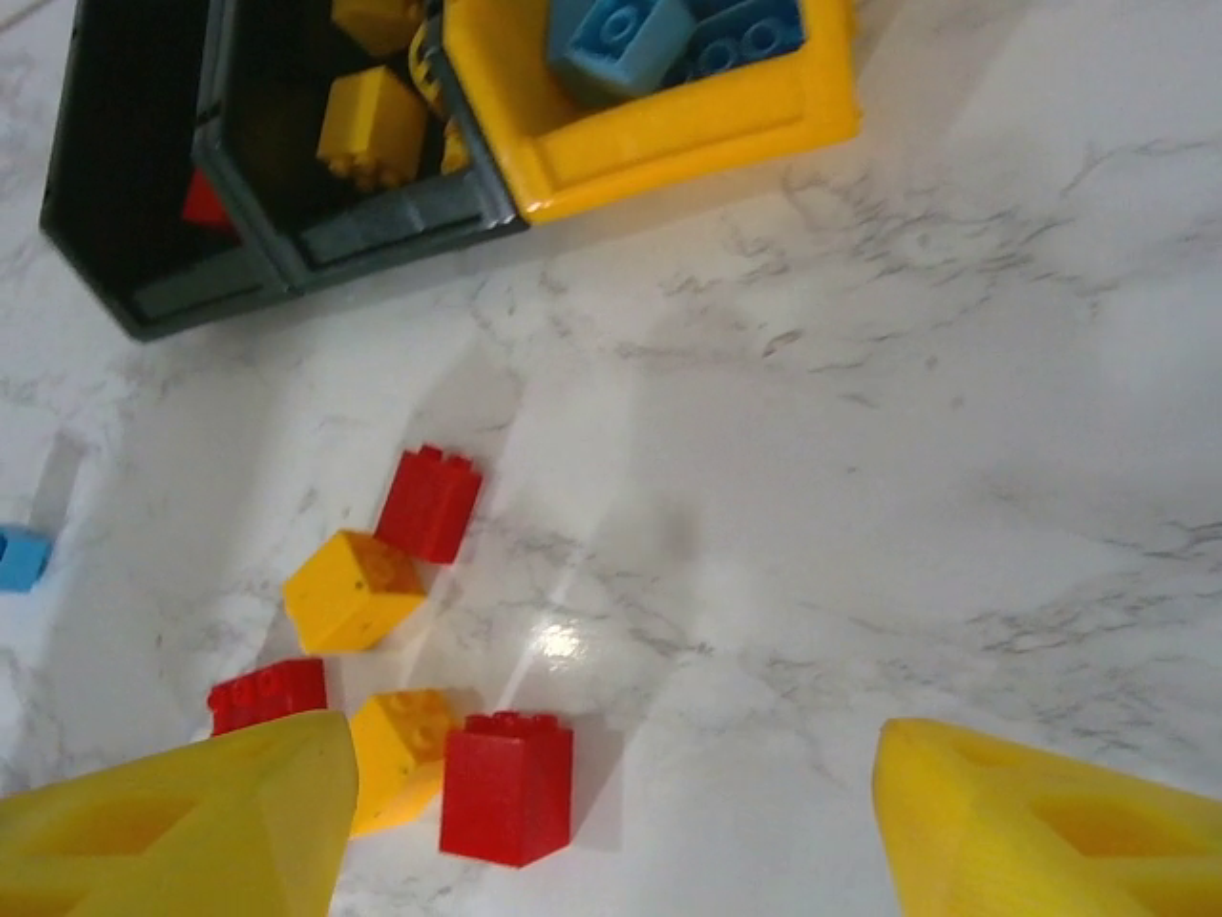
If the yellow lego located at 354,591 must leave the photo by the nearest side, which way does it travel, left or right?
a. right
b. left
b. left
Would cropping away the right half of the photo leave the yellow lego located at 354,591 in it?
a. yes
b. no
a. yes
